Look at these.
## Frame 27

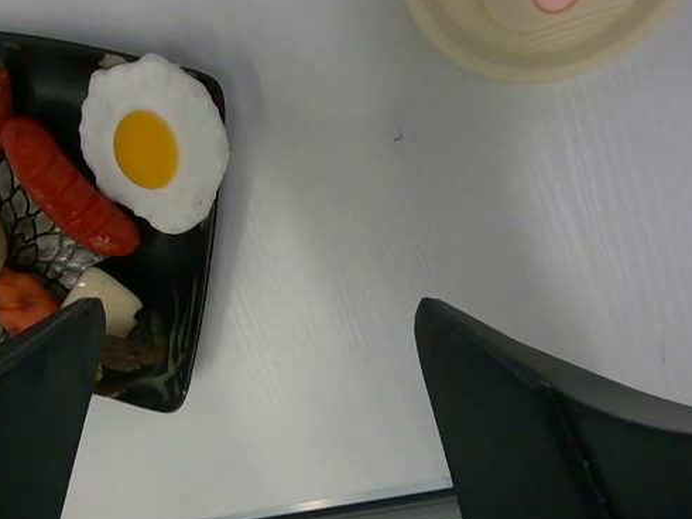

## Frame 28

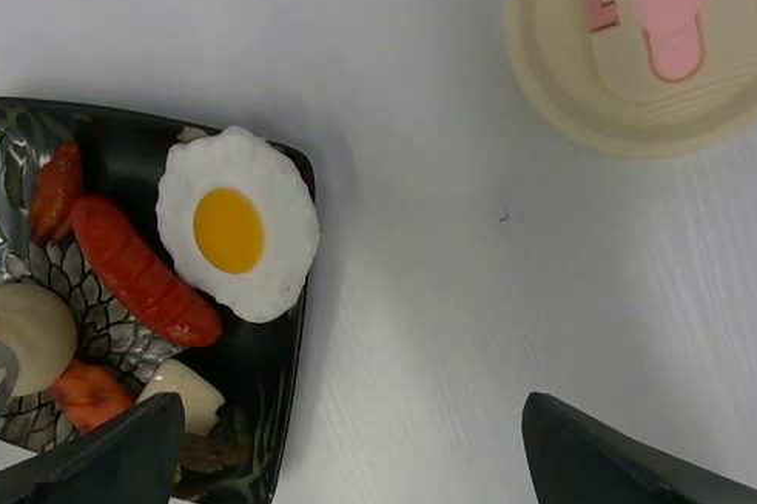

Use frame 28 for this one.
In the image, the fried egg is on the left.
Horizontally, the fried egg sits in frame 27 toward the left.
